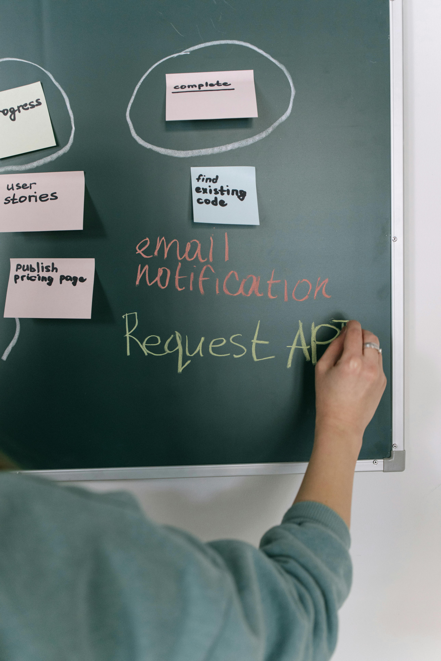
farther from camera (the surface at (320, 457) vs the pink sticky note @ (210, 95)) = The pink sticky note @ (210, 95).
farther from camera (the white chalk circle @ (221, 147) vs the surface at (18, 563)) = The white chalk circle @ (221, 147).
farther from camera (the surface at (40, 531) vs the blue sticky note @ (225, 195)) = The blue sticky note @ (225, 195).
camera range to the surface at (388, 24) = 605 mm.
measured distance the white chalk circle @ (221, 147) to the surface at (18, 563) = 534 mm.
